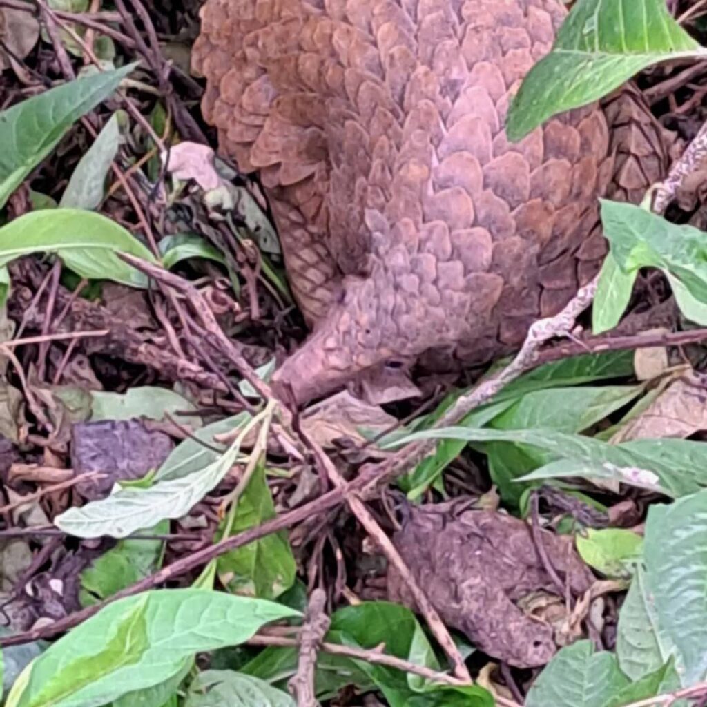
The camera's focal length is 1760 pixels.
[request] How much distance separates the camera from the fallen bark piece @ 486,576? A rough figure will do.
[reply] 842 mm.
[request] Report the depth value at the broad green leaf @ 146,502. A rough figure will do.
[reply] 819 mm.
[request] Give me the range from the camera to the dry brown leaf @ 344,420. A rough figure will do.
[reply] 903 mm.
[request] Less than 300 mm between the lens and the surface at 620,287? Yes or no?
[reply] No.
[request] How far away from the viewer does the surface at 479,264 sit? A rough figure will do.
[reply] 840 mm.
[request] Estimate the camera's range to the surface at 576,603. A rough figure will do.
[reply] 835 mm.
